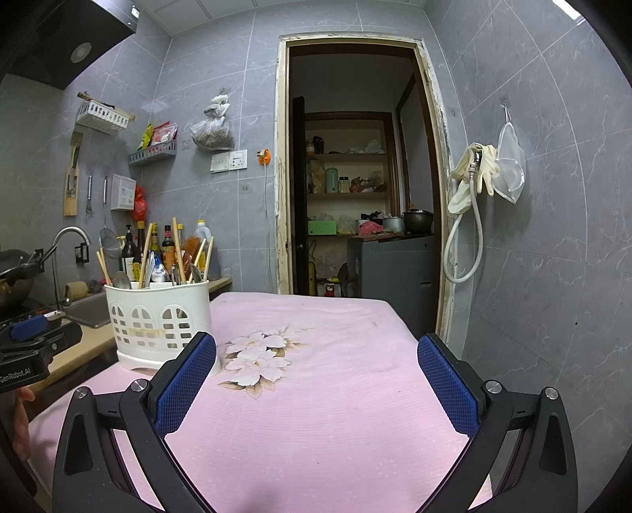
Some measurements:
1. Tell me how much more distant the open doorway near 355,197 is than the surface at 296,400.
Approximately 6.5 feet.
2. Estimate how far from the lens the surface at 172,239 is.
Approximately 3.2 feet.
3. depth of the surface at 355,86
Approximately 5.9 feet.
4. I'd like the distance from the camera to the surface at 201,162.
Approximately 3.1 feet.
5. farther from camera: the surface at 336,340 or the surface at 377,137?
The surface at 377,137.
6. Find the depth of the surface at 320,285.
Approximately 7.1 feet.
